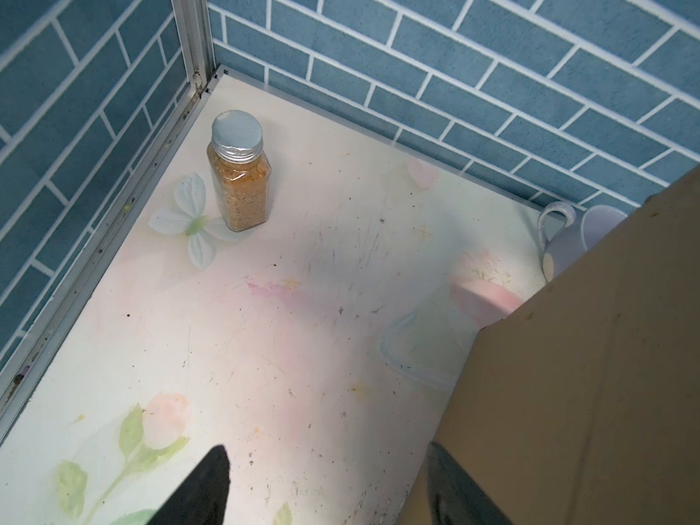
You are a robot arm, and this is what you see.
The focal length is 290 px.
If you cut out the pale mug and the lid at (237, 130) and pasted them in a row reversing their left-to-right order, which would be leftmost, the lid or the pale mug? the pale mug
Which way, left or right in the image, would the pale mug be shoved if the lid were pushed straight into it? right
If you rotated this photo by 180 degrees, would the pale mug be the higher of the two, compared with the lid? yes
When handing tools across in bottom-to-top image order, which of the pale mug or the lid passes over first? the pale mug
